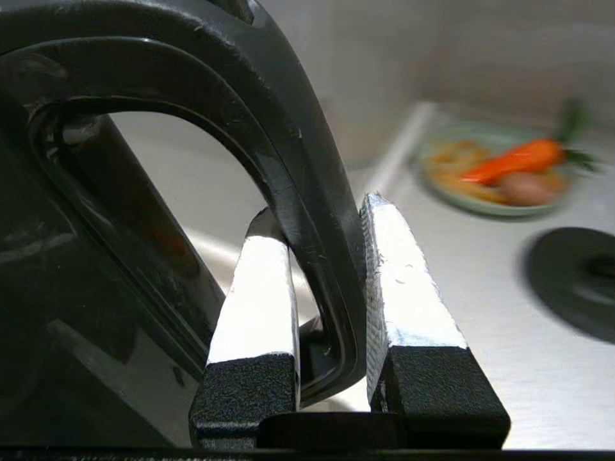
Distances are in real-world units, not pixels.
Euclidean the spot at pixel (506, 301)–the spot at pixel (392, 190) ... 8.2 inches
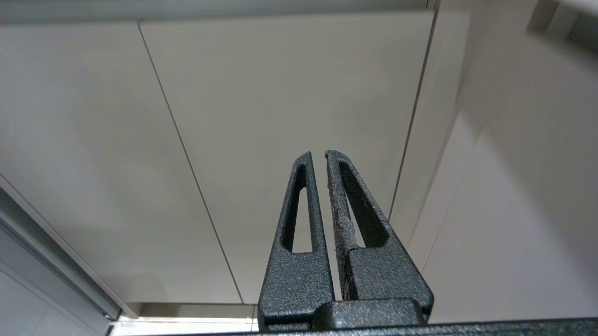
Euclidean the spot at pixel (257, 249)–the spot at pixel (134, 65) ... 16.3 inches
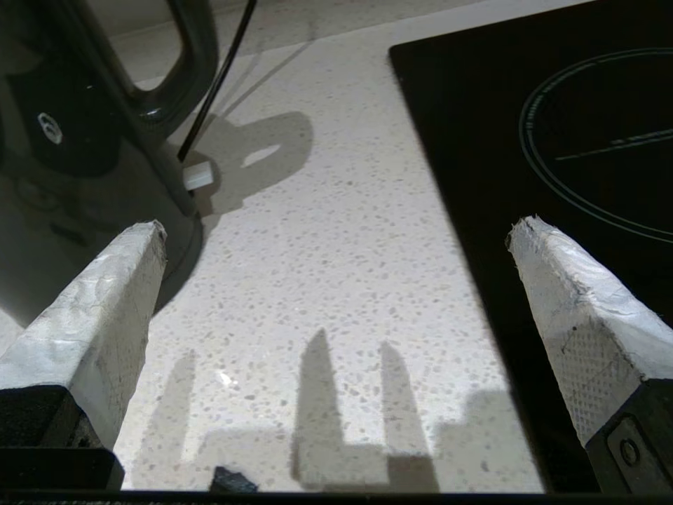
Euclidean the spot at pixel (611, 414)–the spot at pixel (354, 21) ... 18.0 inches
